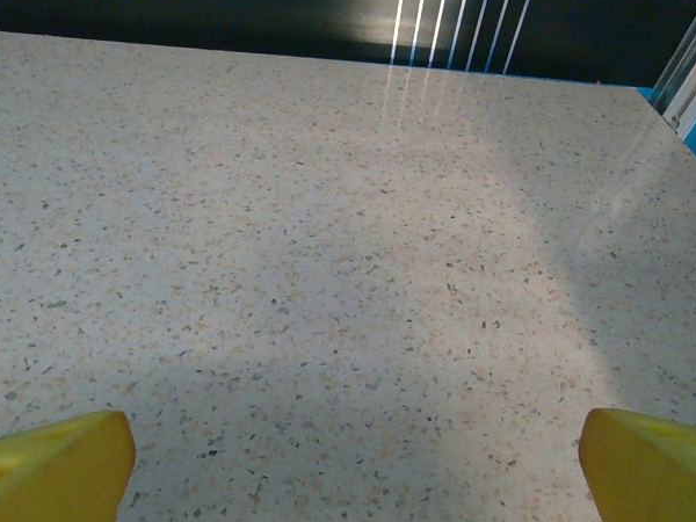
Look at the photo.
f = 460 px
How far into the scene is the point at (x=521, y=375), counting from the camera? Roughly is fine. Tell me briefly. Roughly 20 cm from the viewpoint.
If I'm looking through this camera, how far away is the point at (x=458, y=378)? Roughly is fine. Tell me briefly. Around 19 cm.
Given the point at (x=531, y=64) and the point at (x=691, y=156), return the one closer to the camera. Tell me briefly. Closer: the point at (x=691, y=156)
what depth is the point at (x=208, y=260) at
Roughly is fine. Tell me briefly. Somewhere near 23 cm.
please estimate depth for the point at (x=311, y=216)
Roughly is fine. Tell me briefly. Maybe 26 cm.
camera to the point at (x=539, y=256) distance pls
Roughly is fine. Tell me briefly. 25 cm, roughly.
